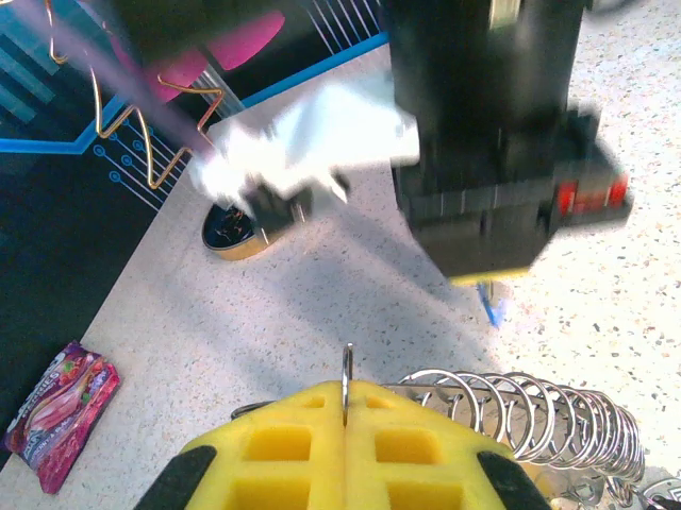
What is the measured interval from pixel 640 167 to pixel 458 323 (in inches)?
6.26

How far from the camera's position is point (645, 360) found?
20.8cm

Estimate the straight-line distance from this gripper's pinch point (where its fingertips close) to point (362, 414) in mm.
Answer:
19

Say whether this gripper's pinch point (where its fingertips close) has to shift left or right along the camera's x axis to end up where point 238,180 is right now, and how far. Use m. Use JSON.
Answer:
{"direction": "left", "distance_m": 0.035}

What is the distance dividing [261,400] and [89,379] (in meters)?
0.24

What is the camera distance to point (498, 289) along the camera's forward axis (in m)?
0.27

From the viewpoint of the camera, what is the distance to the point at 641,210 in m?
0.25

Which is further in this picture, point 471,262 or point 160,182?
point 160,182

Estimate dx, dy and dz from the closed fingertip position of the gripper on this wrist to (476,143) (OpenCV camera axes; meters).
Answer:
(0.042, -0.069, 0.037)

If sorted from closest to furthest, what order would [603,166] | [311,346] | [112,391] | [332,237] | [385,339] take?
[603,166], [385,339], [311,346], [332,237], [112,391]

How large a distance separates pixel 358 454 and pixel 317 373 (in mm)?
258

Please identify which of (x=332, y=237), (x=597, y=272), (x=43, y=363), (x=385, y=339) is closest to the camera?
(x=597, y=272)

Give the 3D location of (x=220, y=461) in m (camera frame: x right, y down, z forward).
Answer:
(-0.018, 0.031, 0.061)

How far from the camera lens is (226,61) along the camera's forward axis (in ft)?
1.39

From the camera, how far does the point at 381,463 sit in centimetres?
6.2

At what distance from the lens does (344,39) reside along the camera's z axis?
686mm

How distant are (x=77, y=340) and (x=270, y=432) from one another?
603 mm

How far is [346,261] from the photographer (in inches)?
14.63

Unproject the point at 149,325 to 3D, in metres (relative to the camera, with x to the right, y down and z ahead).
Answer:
(-0.225, 0.084, 0.486)

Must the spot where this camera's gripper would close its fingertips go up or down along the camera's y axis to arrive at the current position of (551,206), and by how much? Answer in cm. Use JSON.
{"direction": "up", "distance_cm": 4.9}

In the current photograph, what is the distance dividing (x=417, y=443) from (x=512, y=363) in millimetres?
194

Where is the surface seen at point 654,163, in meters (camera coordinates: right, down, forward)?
(0.206, -0.060, 0.268)

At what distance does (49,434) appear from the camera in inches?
16.10

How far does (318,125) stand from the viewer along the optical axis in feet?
0.47

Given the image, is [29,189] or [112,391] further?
[29,189]

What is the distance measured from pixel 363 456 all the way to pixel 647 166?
300mm

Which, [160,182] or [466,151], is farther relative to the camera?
[160,182]
